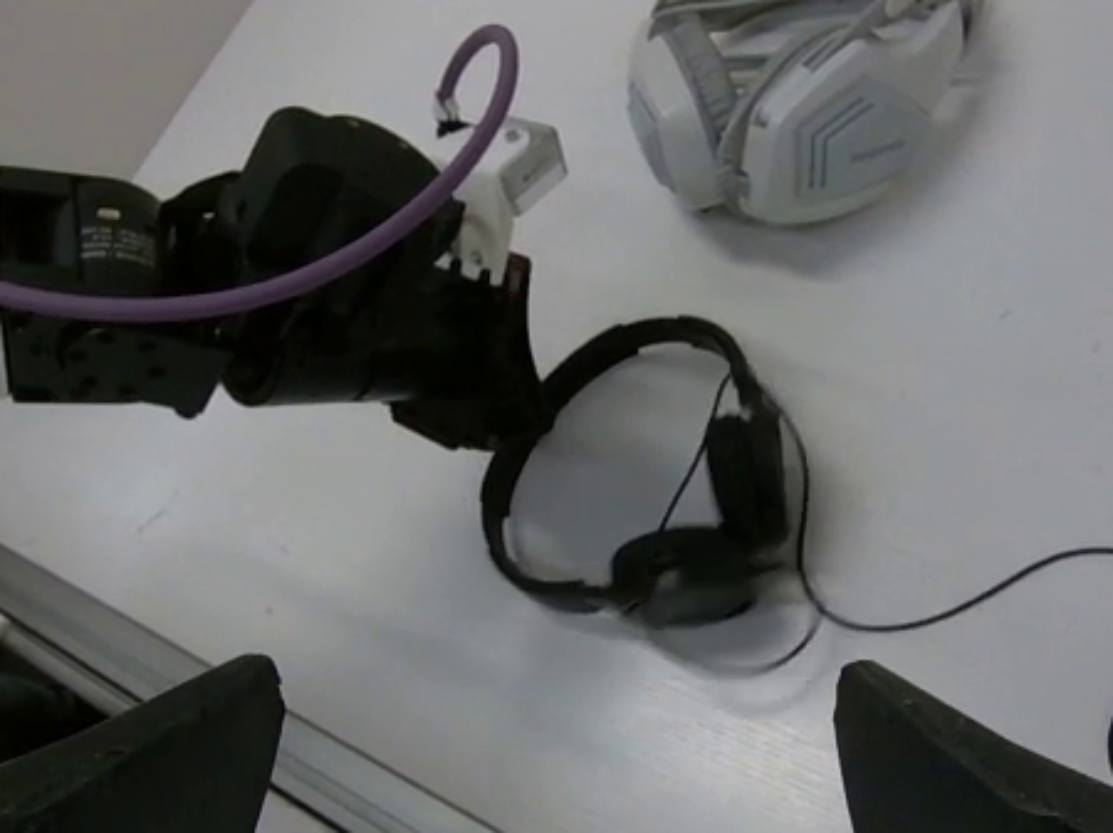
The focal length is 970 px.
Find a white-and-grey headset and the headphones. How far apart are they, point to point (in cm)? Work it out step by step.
White-and-grey headset: at (817, 80), depth ≈ 46.9 cm
Headphones: at (639, 475), depth ≈ 53.5 cm
Gap in the image plane ≈ 20.5 cm
Depth gap = 53.5 - 46.9 = 6.6 cm
Straight-line distance = sqrt(gap in the image plane^2 + depth gap^2) = sqrt(20.5^2 + 6.6^2) = 21.5 cm
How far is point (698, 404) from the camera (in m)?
0.54
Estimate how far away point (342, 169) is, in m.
0.35
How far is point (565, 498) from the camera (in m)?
0.55
